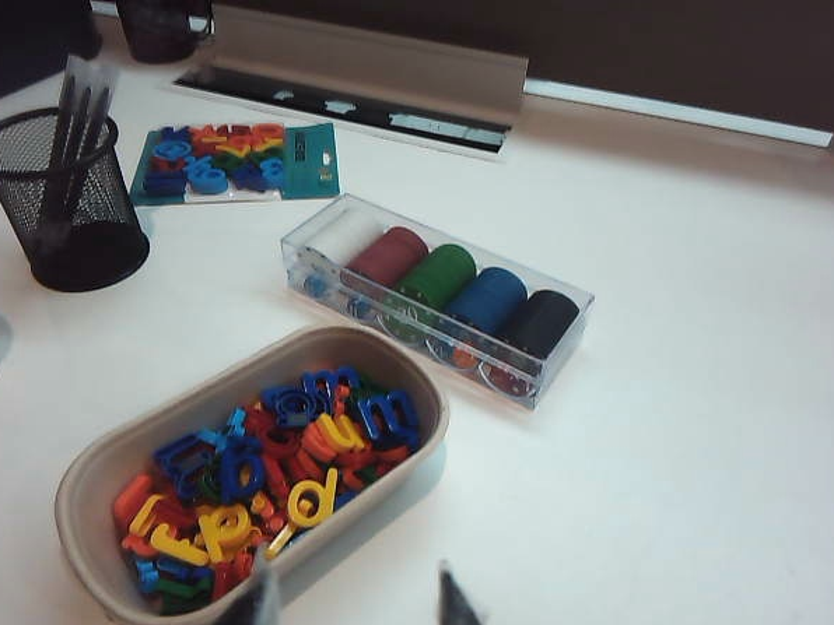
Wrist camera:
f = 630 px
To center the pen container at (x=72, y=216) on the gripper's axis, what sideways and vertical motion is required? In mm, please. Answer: 223 left; 73 down
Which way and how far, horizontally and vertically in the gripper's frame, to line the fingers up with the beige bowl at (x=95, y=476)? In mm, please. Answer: 147 left; 137 down
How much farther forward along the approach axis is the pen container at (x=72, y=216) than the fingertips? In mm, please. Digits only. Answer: 333
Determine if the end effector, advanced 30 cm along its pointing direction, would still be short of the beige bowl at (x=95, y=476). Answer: nope
